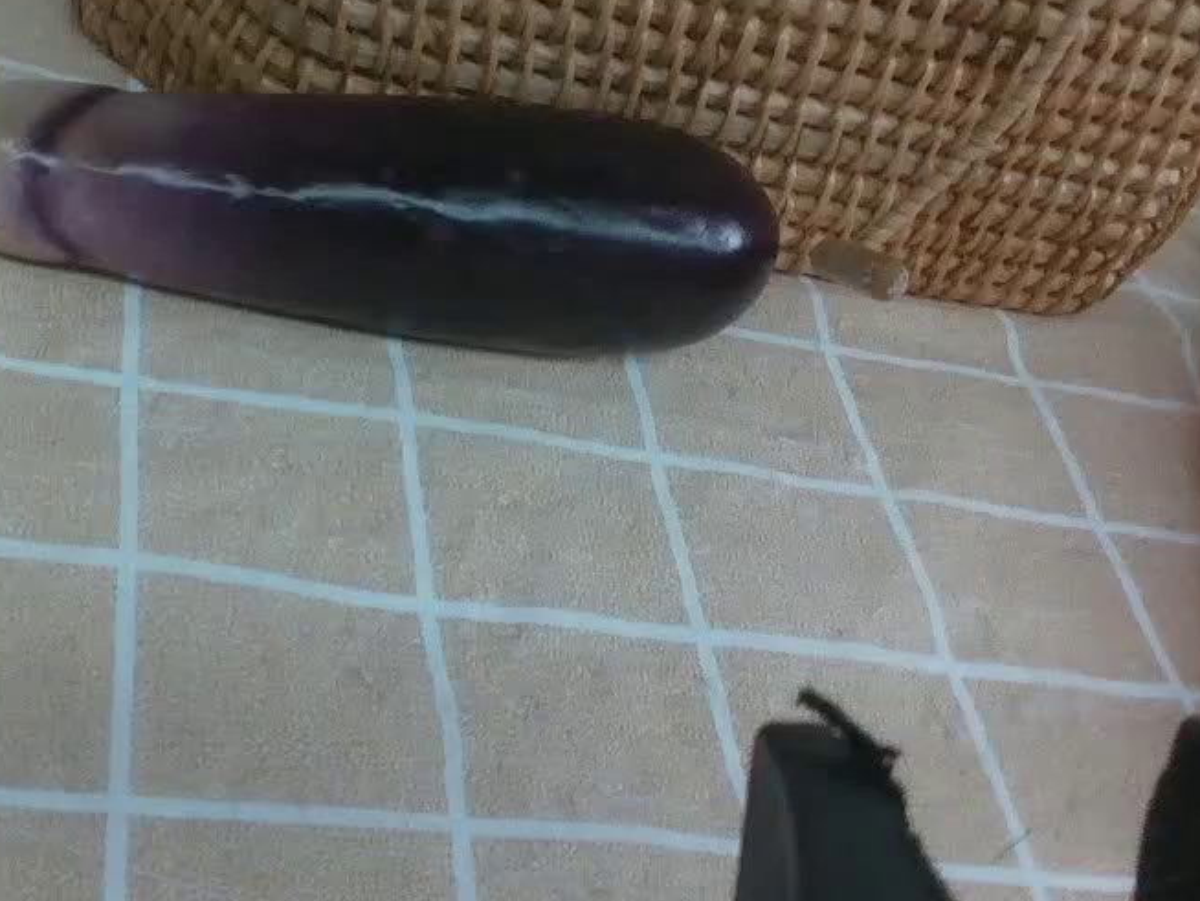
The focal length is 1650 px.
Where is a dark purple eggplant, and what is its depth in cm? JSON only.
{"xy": [492, 224], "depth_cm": 28.9}
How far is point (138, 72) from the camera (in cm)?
34.0
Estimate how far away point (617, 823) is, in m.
0.258
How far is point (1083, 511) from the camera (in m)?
0.356
